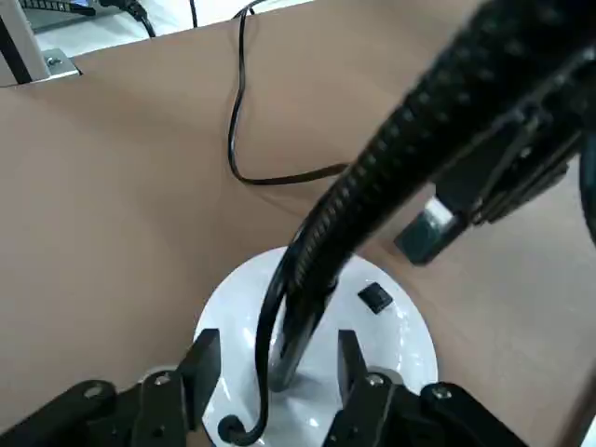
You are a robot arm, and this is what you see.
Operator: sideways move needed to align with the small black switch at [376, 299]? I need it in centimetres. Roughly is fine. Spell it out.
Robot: Right by five centimetres.
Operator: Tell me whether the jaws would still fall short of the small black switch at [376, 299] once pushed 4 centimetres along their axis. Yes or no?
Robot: Yes.
